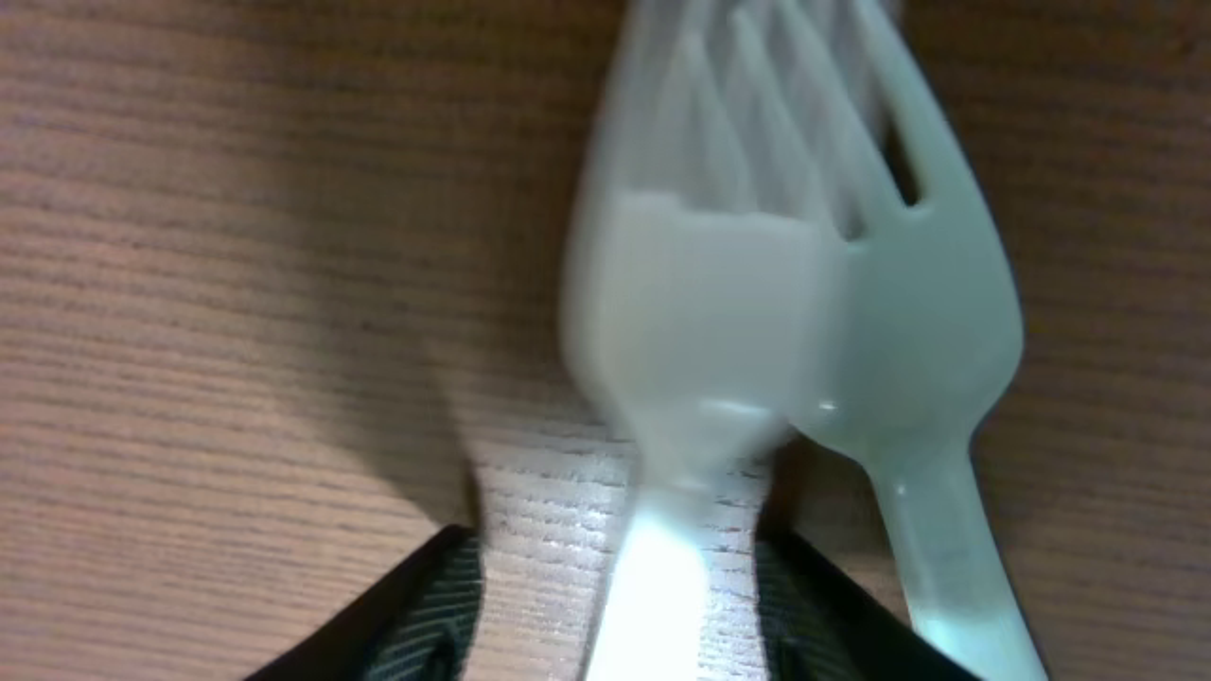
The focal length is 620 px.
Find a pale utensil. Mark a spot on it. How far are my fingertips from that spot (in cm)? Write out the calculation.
Where the fingertips would meet: at (604, 559), depth ≈ 9.5 cm
Pale utensil: at (704, 261), depth ≈ 7.1 cm
Ahead = object depth - fingertip depth = 7.1 - 9.5 = -2.4 cm
Right of the fingertips ≈ 1.2 cm
Down from the fingertips ≈ -4.3 cm
Straight-line distance = √(ahead² + right² + down²) = √((-2.4)² + 1.2² + (-4.3)²) = 5.1 cm
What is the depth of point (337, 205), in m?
0.075
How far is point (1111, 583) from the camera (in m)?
0.092
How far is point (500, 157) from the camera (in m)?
0.070
